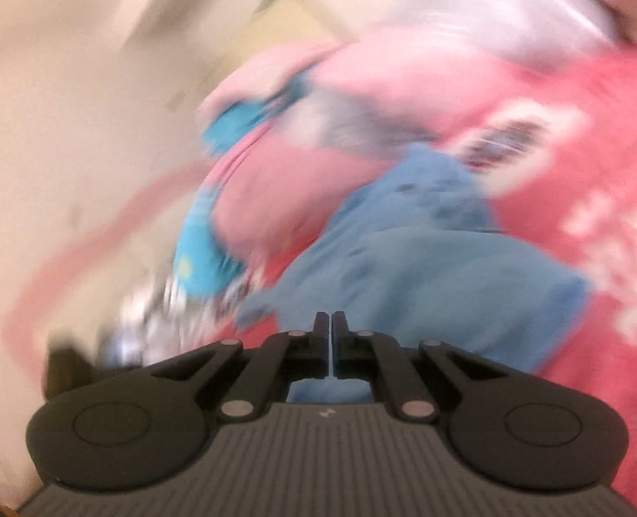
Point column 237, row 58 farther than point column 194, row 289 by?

Estimated 44.3 in.

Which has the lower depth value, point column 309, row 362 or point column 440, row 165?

Point column 309, row 362 is closest.

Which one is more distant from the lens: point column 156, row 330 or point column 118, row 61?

My answer is point column 118, row 61.

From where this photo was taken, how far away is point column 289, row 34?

It's about 69.0 in away.

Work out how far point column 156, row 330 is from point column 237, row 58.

Roughly 83.6 in in a straight line.

